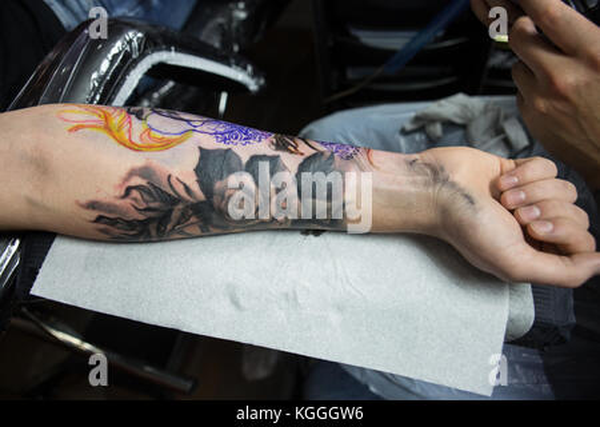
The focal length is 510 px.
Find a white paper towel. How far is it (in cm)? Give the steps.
Location: (300, 295)
Edges: (44, 263), (504, 323)
Size in the image = sqrt((504 - 44)^2 + (323 - 263)^2) = 464 px
Real size: about 32.0 cm
Distance from the camera = focal length * real size / size in the image = 510 * 32.0 / 464 = 35.2 cm
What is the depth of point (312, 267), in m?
0.361
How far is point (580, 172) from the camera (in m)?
0.380
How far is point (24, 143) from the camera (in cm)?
33.5
